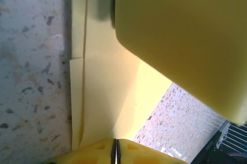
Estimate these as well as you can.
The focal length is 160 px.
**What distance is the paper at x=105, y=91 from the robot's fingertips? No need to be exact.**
Distance from the claw tips to the paper at x=105, y=91 is estimated at 38 millimetres.

